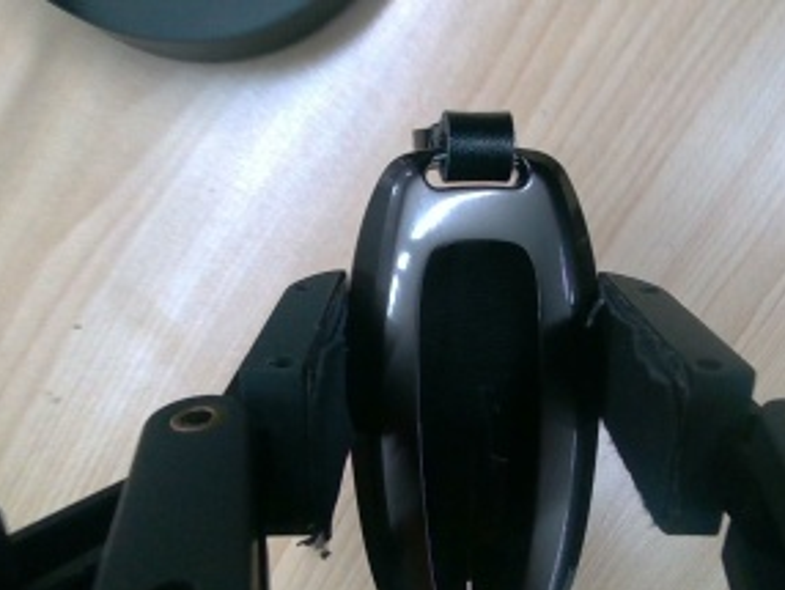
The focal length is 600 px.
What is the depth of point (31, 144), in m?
0.218
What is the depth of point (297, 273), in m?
0.231
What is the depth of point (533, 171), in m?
0.101
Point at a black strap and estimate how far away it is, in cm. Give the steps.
Position in the image: (470, 135)
Opposite edges: (465, 113), (465, 179)
Apparent size = 179 - 113 = 66 px
True size: about 1.1 cm
Depth = focal length * true size / apparent size = 600 * 1.1 / 66 = 10.0 cm
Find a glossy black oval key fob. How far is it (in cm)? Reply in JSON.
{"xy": [470, 295], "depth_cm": 10.1}
